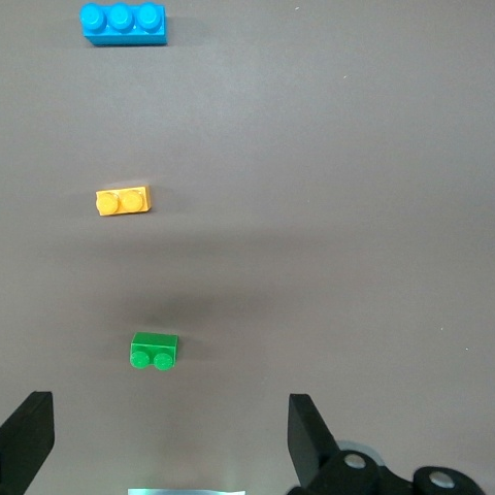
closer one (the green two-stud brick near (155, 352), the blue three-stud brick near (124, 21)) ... blue three-stud brick
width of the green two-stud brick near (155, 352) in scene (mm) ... 66
